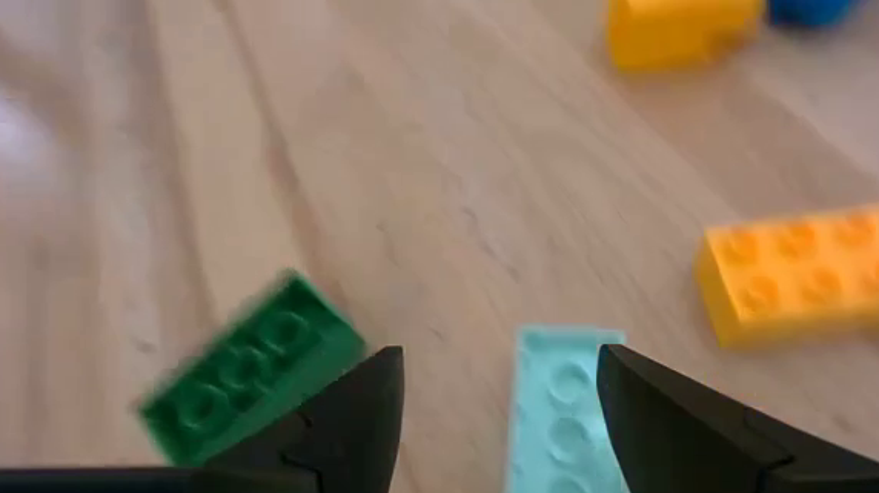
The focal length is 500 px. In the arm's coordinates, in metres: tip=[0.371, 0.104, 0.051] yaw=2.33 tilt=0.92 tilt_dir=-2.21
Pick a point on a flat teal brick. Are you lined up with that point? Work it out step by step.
Flat teal brick: at (563, 438)
Going straight down, the gripper lands at: (518, 414)
Offset right in the picture ≈ 0.011 m
Offset up in the picture ≈ -0.007 m
Picture right, in the arm's axes = (cos(yaw), sin(yaw)) = (cos(2.33), sin(2.33)) = (-0.688, 0.725)
Picture up, in the arm's axes = (-sin(yaw), cos(yaw)) = (-0.725, -0.688)
Move = offset right · picture right + offset up · picture up = 0.011 · (-0.688, 0.725) + (-0.007) · (-0.725, -0.688) = (-0.002, 0.013) m
Target = tip + move = (0.371, 0.104) + (-0.002, 0.013) = (0.369, 0.117) m
Distance to move = √((-0.002)² + 0.013²) = 0.013 m
Lined up (within 0.02 m)? 0.013 < 0.02, so yes
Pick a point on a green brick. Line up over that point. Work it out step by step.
Green brick: at (249, 383)
Going straight down, the gripper lands at: (518, 414)
Offset right in the picture ≈ -0.080 m
Offset up in the picture ≈ 0.011 m
Picture right, in the arm's axes = (cos(yaw), sin(yaw)) = (cos(2.33), sin(2.33)) = (-0.688, 0.725)
Picture up, in the arm's axes = (-sin(yaw), cos(yaw)) = (-0.725, -0.688)
Move = offset right · picture right + offset up · picture up = -0.080 · (-0.688, 0.725) + 0.011 · (-0.725, -0.688) = (0.047, -0.066) m
Target = tip + move = (0.371, 0.104) + (0.047, -0.066) = (0.418, 0.038) m
Distance to move = √(0.047² + (-0.066)²) = 0.081 m
Already lined up (within 0.02 m)? 0.081 ≥ 0.02, so no
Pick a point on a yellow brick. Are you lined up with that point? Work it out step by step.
Yellow brick: at (825, 269)
Going straight down, the gripper lands at: (518, 414)
Offset right in the picture ≈ 0.091 m
Offset up in the picture ≈ 0.035 m
Picture right, in the arm's axes = (cos(yaw), sin(yaw)) = (cos(2.33), sin(2.33)) = (-0.688, 0.725)
Picture up, in the arm's axes = (-sin(yaw), cos(yaw)) = (-0.725, -0.688)
Move = offset right · picture right + offset up · picture up = 0.091 · (-0.688, 0.725) + 0.035 · (-0.725, -0.688) = (-0.088, 0.042) m
Target = tip + move = (0.371, 0.104) + (-0.088, 0.042) = (0.283, 0.146) m
Distance to move = √((-0.088)² + 0.042²) = 0.098 m
Lined up (within 0.02 m)? 0.098 ≥ 0.02, so no
